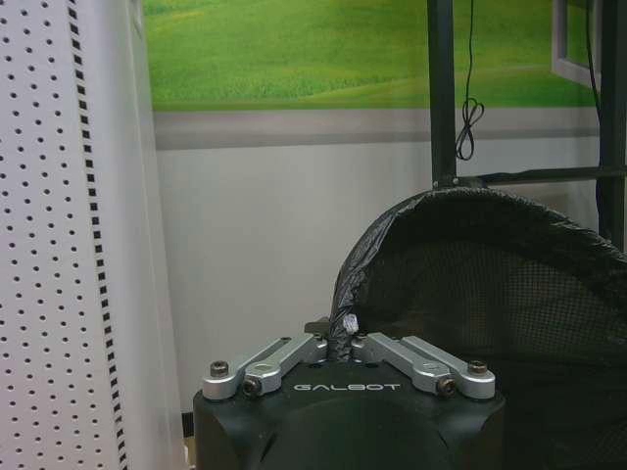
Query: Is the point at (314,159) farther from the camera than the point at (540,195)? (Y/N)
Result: N
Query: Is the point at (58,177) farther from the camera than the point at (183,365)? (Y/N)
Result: N
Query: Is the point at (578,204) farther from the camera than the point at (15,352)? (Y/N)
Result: Y
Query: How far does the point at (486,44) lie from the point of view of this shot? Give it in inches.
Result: 40.5 inches.
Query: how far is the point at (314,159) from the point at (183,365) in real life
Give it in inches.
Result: Straight line: 23.3 inches.
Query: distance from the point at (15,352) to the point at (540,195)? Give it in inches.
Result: Around 47.9 inches.
